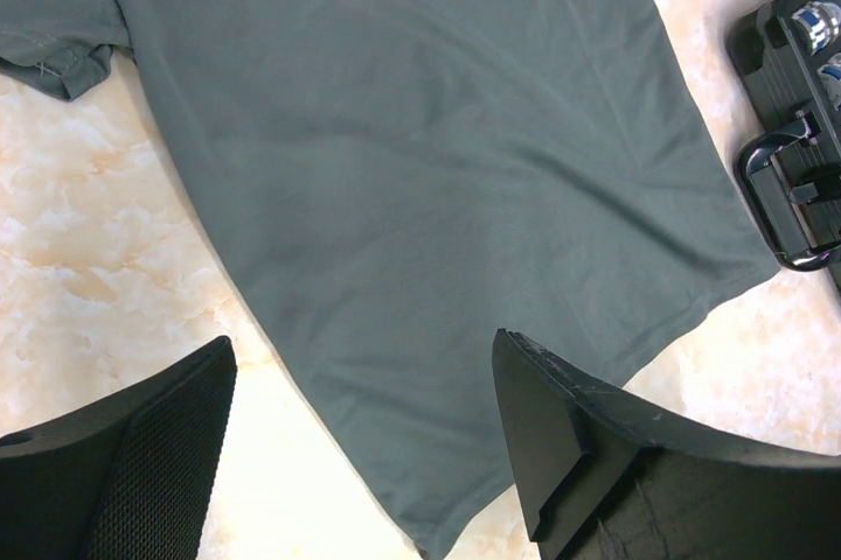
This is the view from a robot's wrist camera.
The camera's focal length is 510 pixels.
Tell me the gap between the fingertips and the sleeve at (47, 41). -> 10.7 inches
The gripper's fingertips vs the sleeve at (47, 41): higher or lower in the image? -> lower
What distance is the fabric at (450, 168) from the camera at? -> 14.2 inches
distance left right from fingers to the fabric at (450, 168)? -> right: 2.2 inches
